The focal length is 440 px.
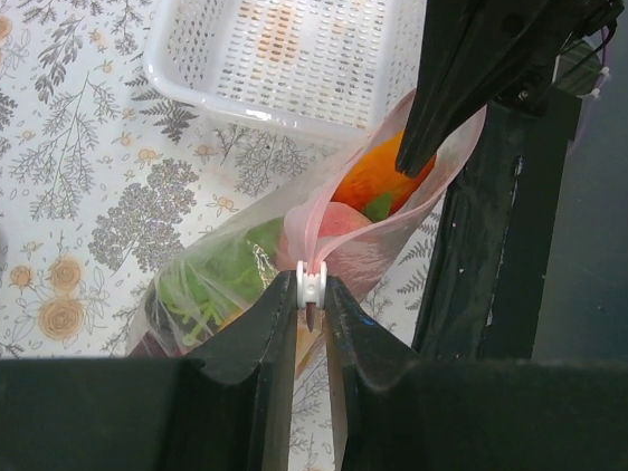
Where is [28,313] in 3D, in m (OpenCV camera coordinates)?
(-0.267, 0.073, 0.406)

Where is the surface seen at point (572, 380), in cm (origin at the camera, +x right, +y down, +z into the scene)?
(1.9, 1.1, 3.2)

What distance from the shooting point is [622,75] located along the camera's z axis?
57.2 cm

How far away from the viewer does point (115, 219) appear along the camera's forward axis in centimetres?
43.6

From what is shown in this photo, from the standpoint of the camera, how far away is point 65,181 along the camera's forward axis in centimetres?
43.7

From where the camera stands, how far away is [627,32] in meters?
0.590

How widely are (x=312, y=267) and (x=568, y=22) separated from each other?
5.82 inches

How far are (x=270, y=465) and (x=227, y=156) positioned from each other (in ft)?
1.382

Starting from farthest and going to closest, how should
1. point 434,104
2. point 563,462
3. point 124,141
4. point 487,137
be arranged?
point 487,137
point 124,141
point 434,104
point 563,462

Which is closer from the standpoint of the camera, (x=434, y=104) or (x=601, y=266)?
(x=434, y=104)

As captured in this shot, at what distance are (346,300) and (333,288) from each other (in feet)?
0.038

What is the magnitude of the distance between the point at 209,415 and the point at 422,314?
1.447ft

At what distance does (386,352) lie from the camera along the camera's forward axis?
0.267ft

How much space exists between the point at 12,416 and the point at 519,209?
0.541 metres

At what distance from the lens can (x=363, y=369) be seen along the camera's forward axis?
0.229ft

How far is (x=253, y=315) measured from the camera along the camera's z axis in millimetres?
103

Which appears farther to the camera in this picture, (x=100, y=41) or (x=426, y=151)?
(x=100, y=41)

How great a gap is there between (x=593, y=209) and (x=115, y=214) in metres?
0.541

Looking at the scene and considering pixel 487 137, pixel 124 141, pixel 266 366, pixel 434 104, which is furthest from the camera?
pixel 487 137

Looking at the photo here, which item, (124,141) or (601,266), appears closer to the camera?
(124,141)

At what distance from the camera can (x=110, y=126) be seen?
0.456 metres

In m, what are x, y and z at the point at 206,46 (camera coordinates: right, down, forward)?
(-0.116, -0.204, 0.468)

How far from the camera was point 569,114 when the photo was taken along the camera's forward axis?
0.544 m
